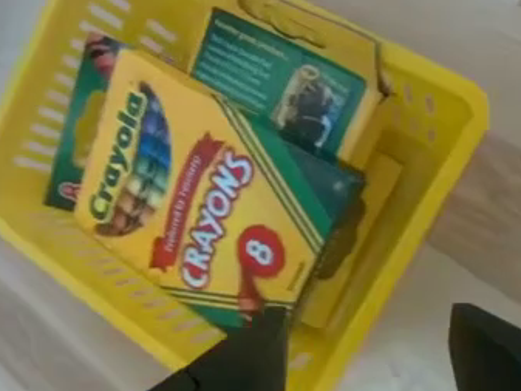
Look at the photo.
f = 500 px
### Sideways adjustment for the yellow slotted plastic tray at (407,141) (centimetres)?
Right by 1.8 cm

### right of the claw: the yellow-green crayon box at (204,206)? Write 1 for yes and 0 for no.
0

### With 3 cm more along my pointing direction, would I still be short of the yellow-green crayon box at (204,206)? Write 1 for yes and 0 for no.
1

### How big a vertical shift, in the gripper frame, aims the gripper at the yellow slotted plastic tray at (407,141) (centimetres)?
Up by 2.7 cm

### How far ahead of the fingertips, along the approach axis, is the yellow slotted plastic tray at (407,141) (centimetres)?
About 8.7 cm

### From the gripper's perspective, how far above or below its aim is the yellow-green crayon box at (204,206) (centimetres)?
Up by 0.8 cm

